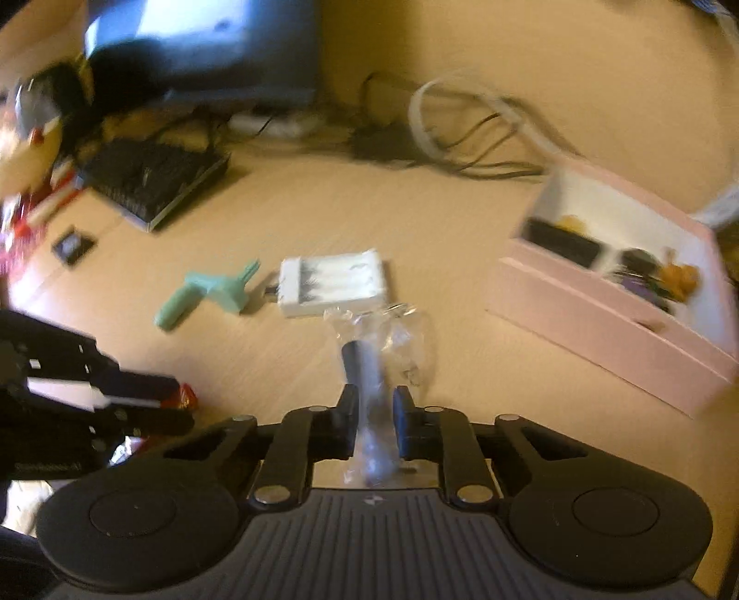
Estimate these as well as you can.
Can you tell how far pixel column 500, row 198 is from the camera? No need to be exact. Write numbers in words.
Thirty-five centimetres

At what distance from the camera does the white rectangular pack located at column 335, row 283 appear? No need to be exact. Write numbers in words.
Twenty-five centimetres

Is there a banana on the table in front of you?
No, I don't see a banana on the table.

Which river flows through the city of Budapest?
The Danube flows through Budapest.

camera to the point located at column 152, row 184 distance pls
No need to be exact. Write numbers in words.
Thirty-five centimetres

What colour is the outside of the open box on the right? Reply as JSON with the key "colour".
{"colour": "pink"}

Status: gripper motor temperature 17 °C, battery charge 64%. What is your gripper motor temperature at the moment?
My gripper motor temperature is 17 °C.

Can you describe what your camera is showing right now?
I see a light wooden table with a clear plastic bag near my black gripper, a white rectangular item and a green object behind it, an open box of small items on the right, and cables and a dark screen at the back.

